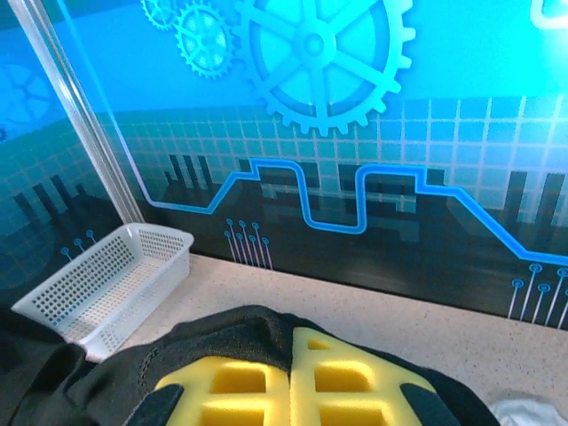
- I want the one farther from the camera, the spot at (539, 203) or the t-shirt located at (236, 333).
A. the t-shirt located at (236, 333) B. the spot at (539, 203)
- B
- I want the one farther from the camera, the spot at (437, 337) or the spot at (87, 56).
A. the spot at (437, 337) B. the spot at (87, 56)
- B
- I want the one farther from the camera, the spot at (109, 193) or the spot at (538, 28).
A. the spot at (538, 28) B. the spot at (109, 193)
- B
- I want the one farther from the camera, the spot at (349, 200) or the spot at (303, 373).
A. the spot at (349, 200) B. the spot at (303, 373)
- A
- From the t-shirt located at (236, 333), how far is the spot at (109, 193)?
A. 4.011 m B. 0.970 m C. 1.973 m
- B
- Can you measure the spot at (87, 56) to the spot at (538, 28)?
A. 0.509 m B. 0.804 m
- B
